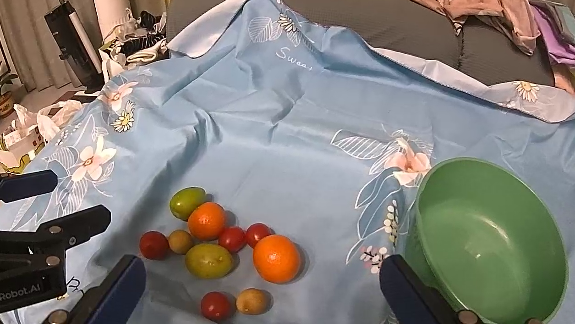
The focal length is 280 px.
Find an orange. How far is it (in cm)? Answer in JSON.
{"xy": [276, 257], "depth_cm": 24.0}
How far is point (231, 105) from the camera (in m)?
0.441
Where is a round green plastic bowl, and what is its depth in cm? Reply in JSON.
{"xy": [484, 241], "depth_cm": 26.0}
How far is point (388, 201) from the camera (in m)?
0.281
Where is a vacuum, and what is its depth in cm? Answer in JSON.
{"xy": [64, 23], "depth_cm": 93.9}
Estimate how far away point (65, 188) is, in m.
0.349
